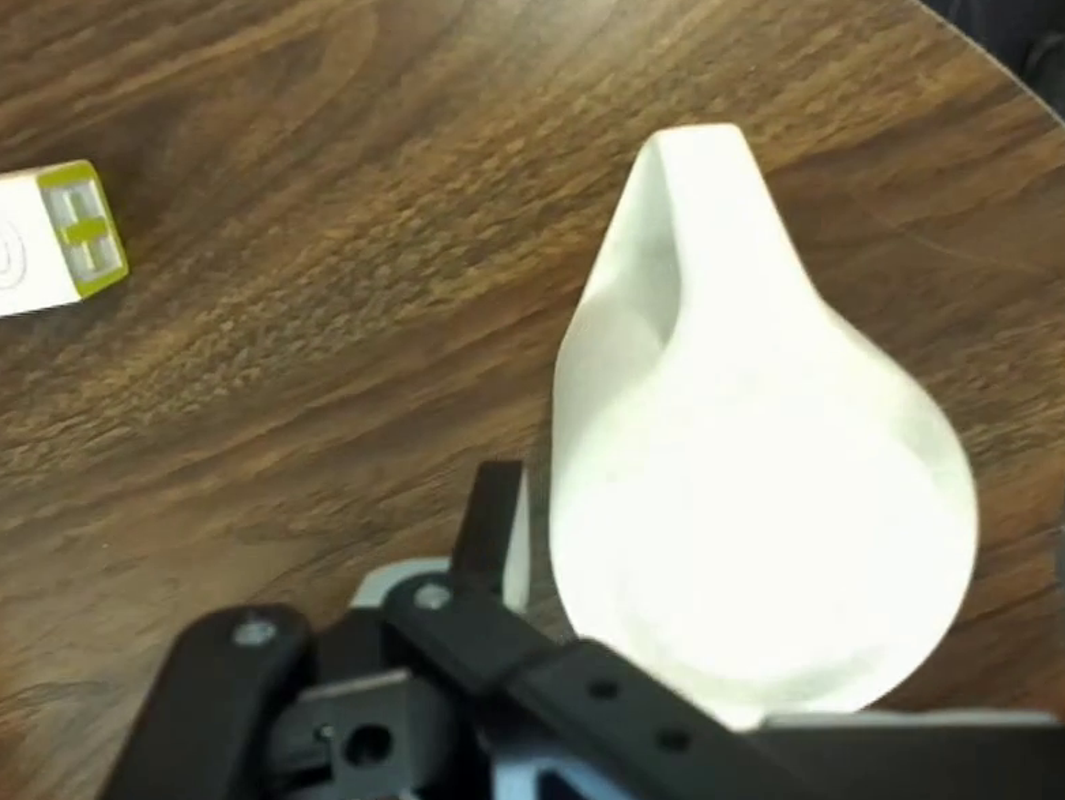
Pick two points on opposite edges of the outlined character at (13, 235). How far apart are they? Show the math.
Real size ≈ 3.1 cm
Endpoints: (0, 175), (30, 310)
Apparent size = √((30 - 0)² + (310 - 175)²) = 138 px
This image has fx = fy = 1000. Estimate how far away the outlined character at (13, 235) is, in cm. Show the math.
Depth = focal length · real size / apparent size = 1000 · 3.1 / 138 = 22.5 cm
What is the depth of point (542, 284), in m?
0.271
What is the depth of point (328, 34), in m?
0.249
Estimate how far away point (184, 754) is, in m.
0.090
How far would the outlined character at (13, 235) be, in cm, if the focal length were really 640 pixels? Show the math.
Depth = focal length · real size / apparent size = 640 · 3.1 / 138 = 14.4 cm
